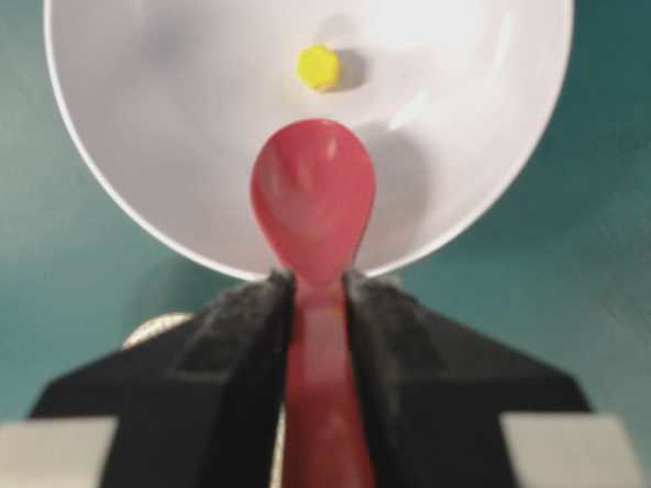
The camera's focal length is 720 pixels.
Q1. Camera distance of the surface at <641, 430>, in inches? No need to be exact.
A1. 11 inches

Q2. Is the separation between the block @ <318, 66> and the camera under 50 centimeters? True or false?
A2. True

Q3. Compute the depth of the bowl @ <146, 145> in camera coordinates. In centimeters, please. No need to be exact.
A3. 23 centimeters

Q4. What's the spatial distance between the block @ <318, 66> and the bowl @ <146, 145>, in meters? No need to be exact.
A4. 0.06 meters

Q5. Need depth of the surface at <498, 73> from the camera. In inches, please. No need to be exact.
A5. 9 inches

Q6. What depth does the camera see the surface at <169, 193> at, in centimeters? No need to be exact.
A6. 23 centimeters

